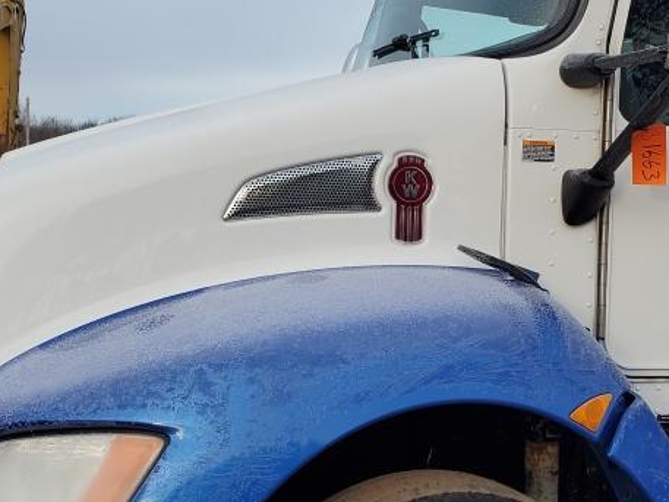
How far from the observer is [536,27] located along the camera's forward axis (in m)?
2.80

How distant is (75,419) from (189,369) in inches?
9.6

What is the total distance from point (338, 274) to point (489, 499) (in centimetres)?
64

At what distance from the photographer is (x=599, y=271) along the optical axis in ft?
8.97

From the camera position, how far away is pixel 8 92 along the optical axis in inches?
670

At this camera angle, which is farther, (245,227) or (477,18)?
(477,18)

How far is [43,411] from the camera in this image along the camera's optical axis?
220 centimetres

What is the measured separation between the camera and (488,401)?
230 centimetres

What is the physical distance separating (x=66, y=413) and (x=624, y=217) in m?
1.50

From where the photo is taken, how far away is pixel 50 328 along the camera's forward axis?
96.2 inches

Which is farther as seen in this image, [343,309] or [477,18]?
[477,18]

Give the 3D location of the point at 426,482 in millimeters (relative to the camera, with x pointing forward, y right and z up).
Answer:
(2353, 213, -533)

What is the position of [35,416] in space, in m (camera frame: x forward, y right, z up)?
(2.21, -0.60, -0.34)

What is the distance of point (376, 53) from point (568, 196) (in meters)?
1.06

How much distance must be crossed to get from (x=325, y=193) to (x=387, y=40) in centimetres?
116

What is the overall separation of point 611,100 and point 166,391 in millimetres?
1394

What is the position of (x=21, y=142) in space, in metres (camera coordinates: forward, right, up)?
(19.41, -5.52, 1.92)

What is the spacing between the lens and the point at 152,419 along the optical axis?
216cm

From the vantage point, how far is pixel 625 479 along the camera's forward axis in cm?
251

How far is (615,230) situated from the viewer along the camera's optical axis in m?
2.73
